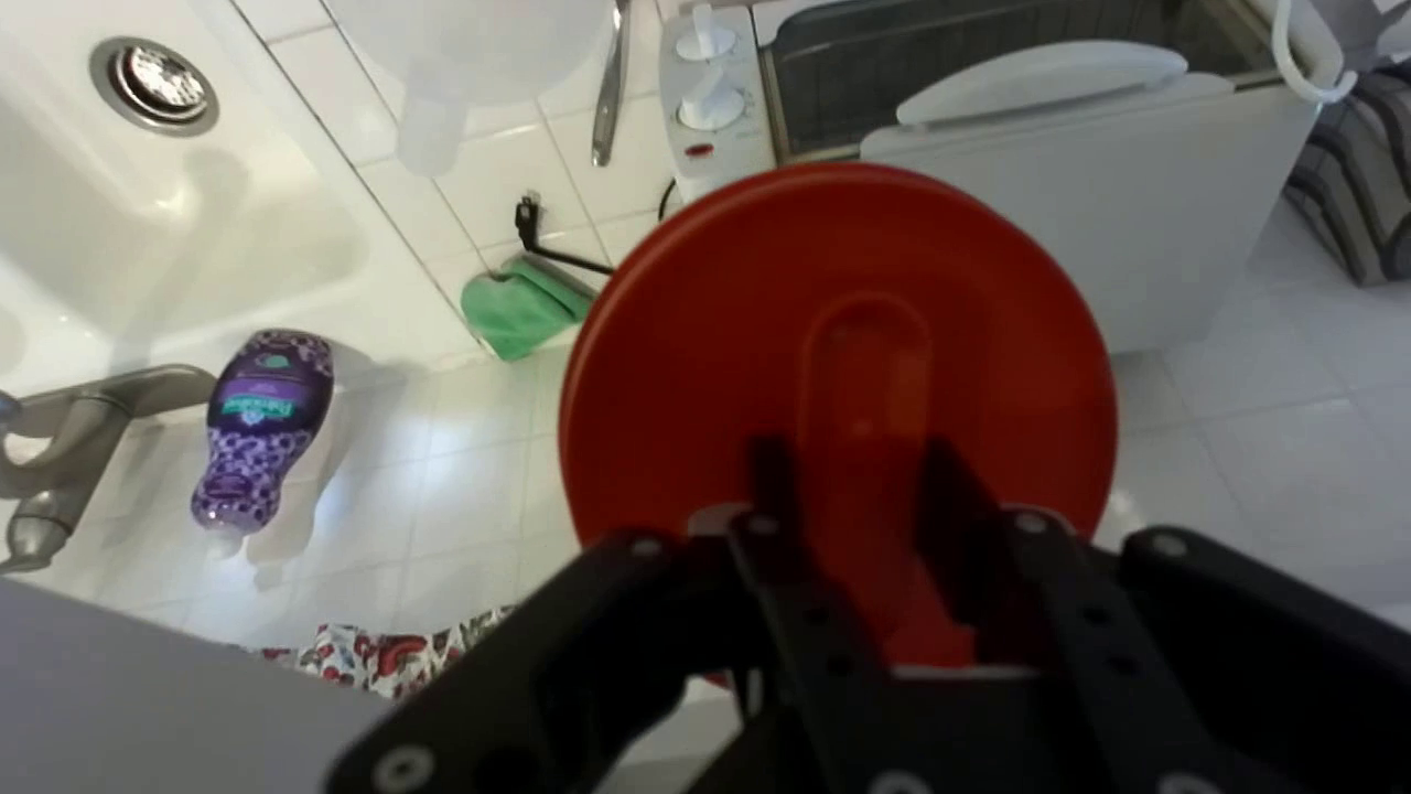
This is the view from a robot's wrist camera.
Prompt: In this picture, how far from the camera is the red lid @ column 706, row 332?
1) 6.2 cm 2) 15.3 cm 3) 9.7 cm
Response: 2) 15.3 cm

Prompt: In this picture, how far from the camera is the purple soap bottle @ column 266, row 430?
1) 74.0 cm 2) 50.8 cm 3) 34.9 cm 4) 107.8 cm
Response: 1) 74.0 cm

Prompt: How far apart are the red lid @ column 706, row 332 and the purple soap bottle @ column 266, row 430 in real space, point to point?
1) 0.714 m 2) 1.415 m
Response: 1) 0.714 m

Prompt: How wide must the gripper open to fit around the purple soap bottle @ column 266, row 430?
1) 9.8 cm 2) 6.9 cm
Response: 1) 9.8 cm

